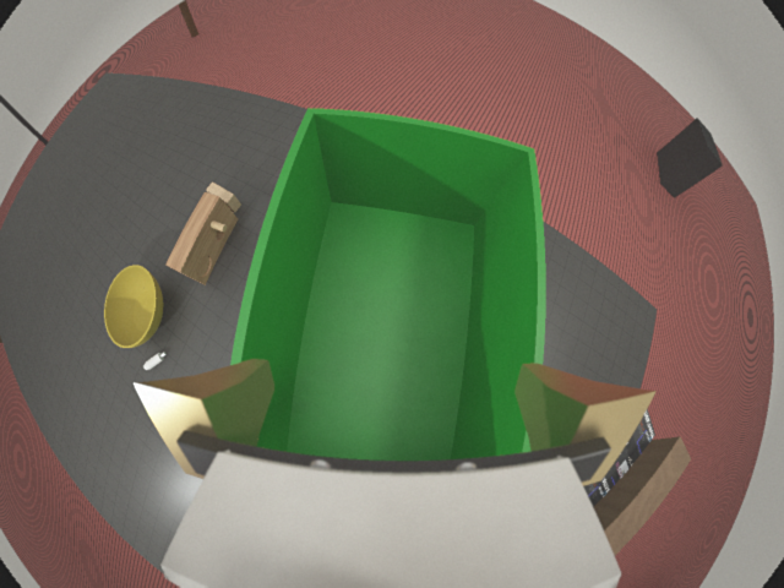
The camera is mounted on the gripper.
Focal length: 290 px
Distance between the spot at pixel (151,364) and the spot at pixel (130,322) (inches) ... 3.2
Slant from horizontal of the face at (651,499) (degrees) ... 16
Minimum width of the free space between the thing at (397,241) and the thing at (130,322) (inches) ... 7.8
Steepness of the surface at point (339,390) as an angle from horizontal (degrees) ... 0
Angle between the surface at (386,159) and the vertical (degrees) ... 0
